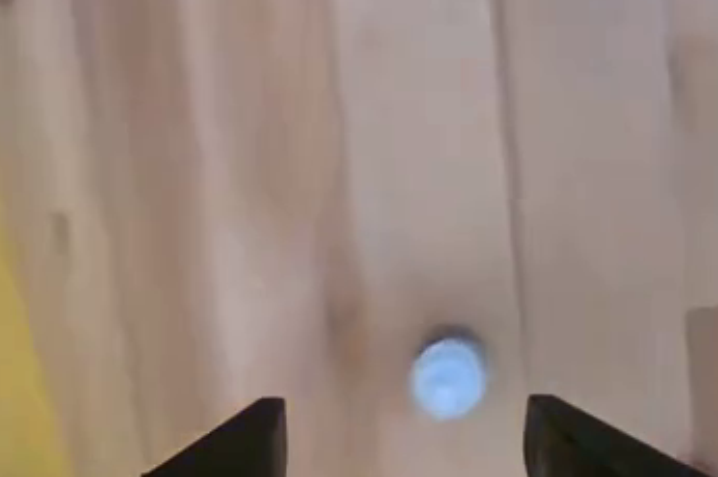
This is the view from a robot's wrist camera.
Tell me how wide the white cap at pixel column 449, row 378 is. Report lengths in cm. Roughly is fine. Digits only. 2
